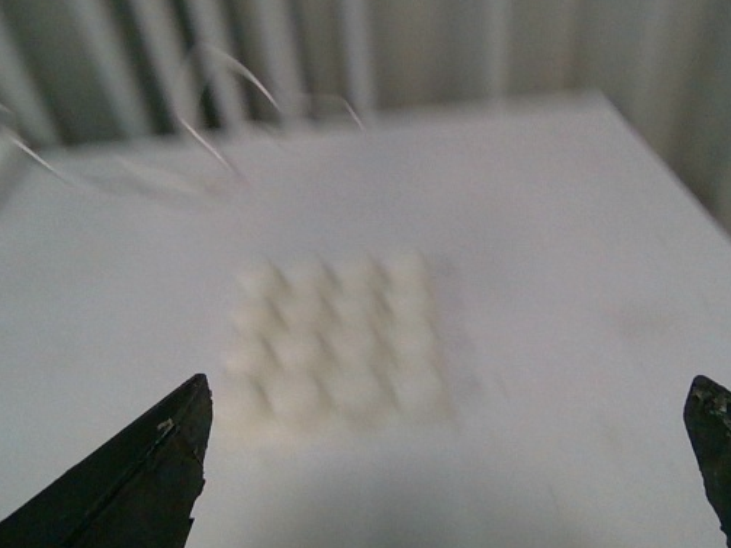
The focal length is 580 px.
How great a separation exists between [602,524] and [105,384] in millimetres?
270

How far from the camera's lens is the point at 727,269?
369 millimetres

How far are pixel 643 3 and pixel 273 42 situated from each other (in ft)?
1.156

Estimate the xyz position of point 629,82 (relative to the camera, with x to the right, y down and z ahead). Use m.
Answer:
(0.273, -0.198, 0.579)

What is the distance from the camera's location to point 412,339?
0.344 meters

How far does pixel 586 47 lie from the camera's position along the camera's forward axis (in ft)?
1.887

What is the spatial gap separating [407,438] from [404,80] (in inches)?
15.99

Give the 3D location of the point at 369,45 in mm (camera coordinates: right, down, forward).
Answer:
(4, -218, 547)

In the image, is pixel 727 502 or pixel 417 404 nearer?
pixel 727 502

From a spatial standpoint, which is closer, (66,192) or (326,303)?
(326,303)

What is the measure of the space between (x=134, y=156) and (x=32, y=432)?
31.1 centimetres

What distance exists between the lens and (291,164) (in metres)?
0.518

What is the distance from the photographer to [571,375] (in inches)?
12.38

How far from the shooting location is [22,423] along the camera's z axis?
318 mm

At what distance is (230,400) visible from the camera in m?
0.321

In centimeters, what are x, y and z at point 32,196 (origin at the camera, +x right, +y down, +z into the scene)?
(-28.8, -6.7, 50.9)

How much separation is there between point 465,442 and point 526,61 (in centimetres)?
43.3

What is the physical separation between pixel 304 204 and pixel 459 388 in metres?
0.219

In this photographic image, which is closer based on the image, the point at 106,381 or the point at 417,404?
the point at 417,404

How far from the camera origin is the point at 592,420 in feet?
0.954

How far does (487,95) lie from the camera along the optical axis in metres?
0.587

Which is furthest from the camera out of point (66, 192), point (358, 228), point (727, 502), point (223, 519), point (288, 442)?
point (66, 192)

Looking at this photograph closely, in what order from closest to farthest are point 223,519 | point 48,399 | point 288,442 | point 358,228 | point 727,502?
point 727,502
point 223,519
point 288,442
point 48,399
point 358,228
